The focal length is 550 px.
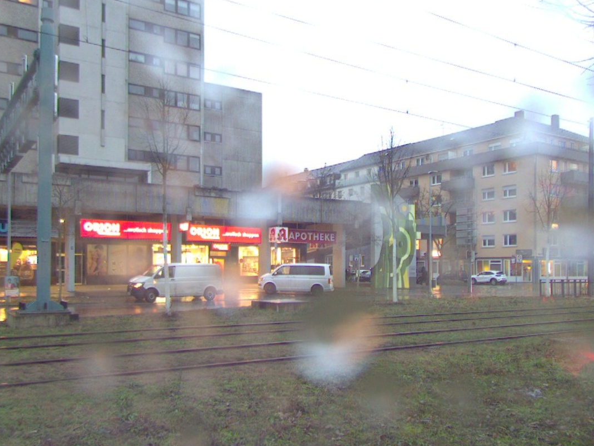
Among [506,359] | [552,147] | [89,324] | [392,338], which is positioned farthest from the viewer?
[552,147]

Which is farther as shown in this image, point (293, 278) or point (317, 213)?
point (317, 213)

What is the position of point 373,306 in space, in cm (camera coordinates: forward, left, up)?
(1805, -246, -262)

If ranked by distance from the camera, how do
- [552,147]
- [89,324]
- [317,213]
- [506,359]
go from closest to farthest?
[506,359] → [89,324] → [317,213] → [552,147]

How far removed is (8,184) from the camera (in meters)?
29.5

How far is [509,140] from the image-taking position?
6953cm

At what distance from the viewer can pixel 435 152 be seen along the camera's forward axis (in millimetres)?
77989

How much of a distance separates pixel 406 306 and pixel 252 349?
10.0 m

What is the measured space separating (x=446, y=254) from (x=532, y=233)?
39.0 ft

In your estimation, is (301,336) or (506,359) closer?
(506,359)

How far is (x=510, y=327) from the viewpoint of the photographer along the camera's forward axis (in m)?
12.5

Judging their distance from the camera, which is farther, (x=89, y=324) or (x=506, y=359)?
(x=89, y=324)

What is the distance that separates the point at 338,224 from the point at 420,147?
37669 mm

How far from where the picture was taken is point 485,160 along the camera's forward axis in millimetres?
70283

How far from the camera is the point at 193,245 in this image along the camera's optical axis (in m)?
51.3

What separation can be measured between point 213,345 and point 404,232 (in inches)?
1604

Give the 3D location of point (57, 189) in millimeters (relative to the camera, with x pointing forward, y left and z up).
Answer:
(26331, 11882, 1627)

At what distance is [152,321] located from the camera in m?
12.4

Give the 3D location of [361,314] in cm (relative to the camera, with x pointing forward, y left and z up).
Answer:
(1502, -172, -240)

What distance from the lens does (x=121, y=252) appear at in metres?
40.2

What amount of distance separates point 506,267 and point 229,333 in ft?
204

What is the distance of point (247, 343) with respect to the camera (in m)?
9.21

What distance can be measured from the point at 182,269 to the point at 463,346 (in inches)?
837
